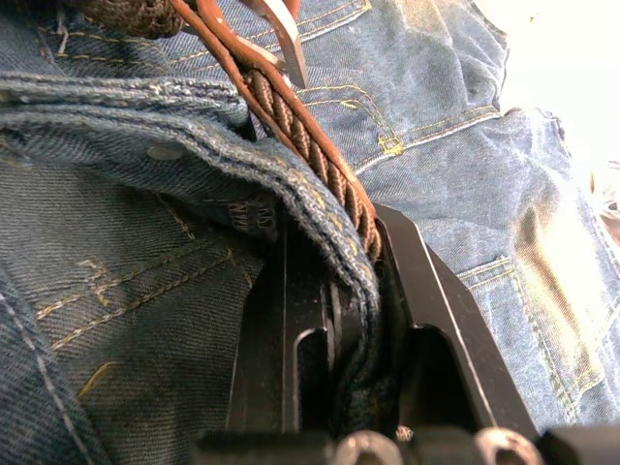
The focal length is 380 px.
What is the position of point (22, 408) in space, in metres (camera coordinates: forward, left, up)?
(0.077, 0.058, -0.036)

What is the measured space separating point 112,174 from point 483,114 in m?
0.260

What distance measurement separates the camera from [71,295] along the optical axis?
0.288 feet

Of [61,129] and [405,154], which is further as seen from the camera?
[405,154]

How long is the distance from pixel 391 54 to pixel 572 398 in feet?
0.803

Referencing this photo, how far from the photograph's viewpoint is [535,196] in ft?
0.963

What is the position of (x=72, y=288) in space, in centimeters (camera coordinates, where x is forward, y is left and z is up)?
(8.9, 5.5, -1.4)

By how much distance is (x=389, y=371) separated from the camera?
6.4 cm

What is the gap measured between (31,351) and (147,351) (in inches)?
0.91

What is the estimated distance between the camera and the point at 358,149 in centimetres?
18.4

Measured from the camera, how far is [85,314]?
0.288 ft

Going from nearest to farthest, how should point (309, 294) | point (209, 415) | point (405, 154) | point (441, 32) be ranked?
1. point (309, 294)
2. point (209, 415)
3. point (405, 154)
4. point (441, 32)

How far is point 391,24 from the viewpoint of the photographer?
26.5 cm

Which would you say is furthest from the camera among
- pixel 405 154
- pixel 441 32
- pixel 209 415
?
pixel 441 32

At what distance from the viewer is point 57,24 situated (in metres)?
0.112

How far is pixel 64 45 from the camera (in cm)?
11.3

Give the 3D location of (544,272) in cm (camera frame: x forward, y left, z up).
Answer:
(27.5, -17.1, -3.2)

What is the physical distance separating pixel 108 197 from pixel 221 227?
0.031 m

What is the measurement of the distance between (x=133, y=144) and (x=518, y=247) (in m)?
0.264

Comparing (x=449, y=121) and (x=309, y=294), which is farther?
(x=449, y=121)

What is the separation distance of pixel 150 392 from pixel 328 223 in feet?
0.201

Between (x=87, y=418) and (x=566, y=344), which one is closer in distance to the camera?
(x=87, y=418)

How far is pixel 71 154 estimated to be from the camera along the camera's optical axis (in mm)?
78
